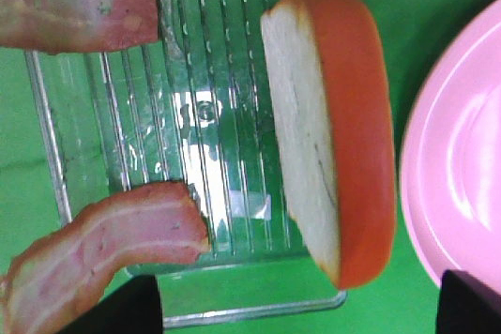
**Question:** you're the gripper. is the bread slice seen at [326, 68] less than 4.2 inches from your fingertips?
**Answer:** yes

